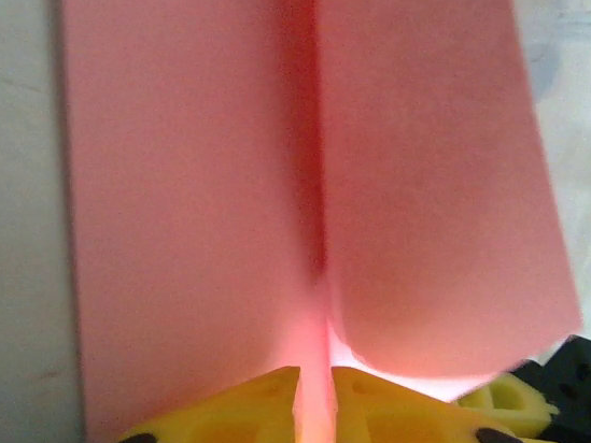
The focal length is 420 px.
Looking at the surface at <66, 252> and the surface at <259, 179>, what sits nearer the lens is the surface at <66, 252>.
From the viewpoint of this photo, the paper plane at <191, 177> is 65 mm away.
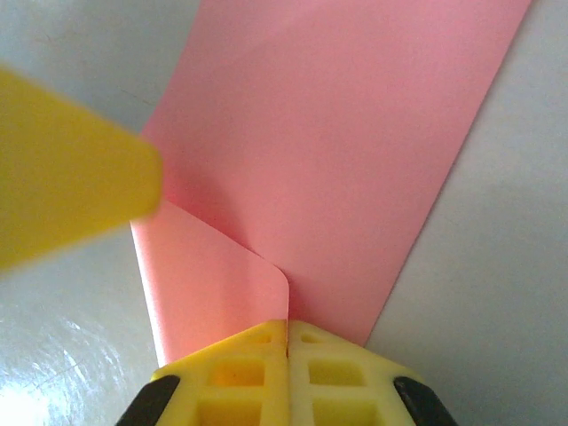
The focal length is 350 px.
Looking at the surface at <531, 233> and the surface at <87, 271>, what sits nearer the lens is the surface at <531, 233>.
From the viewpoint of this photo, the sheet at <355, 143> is 92 mm away.
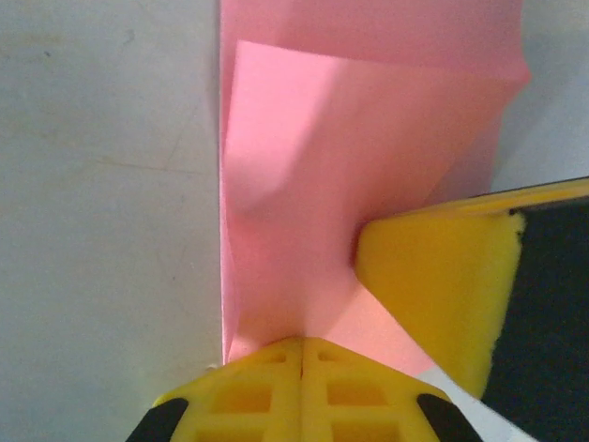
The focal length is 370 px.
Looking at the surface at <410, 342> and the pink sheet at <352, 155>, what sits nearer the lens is the pink sheet at <352, 155>.
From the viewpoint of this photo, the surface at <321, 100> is 77 mm away.
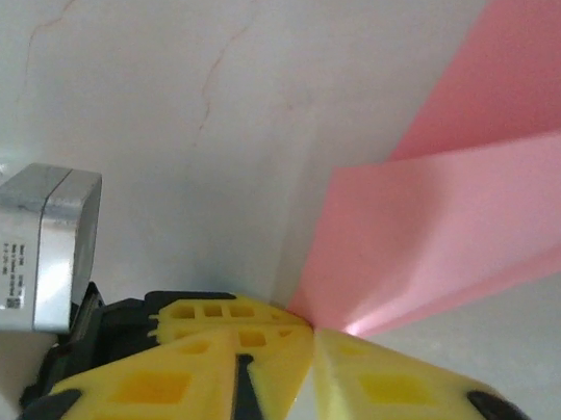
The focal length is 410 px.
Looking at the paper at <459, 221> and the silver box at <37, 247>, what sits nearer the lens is the silver box.
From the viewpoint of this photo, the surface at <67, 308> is 120 mm away.
